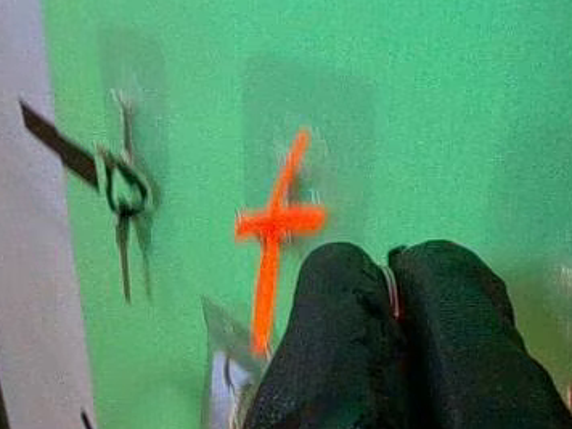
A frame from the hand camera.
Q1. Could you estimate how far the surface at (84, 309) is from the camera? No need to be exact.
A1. It's 381 millimetres away.

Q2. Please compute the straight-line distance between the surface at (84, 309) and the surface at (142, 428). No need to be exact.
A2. roughly 77 millimetres

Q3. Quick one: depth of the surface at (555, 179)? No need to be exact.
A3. Looks like 119 millimetres.

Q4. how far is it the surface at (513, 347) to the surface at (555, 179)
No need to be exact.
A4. roughly 57 millimetres

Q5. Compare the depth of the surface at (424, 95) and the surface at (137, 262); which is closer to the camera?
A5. The surface at (424, 95), by the look of it.

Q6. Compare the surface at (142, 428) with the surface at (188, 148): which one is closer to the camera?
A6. The surface at (188, 148) is the nearer one.

